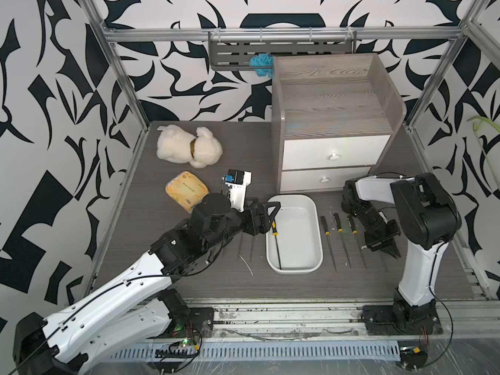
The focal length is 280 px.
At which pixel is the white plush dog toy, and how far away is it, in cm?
(175, 145), 99.9 cm
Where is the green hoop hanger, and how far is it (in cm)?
(478, 119), 85.5 cm
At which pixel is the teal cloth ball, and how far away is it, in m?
(263, 64), 0.921 m
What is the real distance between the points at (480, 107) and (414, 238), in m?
0.605
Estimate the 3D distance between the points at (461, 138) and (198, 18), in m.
0.972
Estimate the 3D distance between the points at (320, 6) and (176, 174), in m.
0.745
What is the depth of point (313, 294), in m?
0.804
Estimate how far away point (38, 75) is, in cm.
68.9
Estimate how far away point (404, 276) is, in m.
0.654
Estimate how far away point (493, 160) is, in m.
0.818
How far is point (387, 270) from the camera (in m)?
0.847
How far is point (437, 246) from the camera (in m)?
0.558
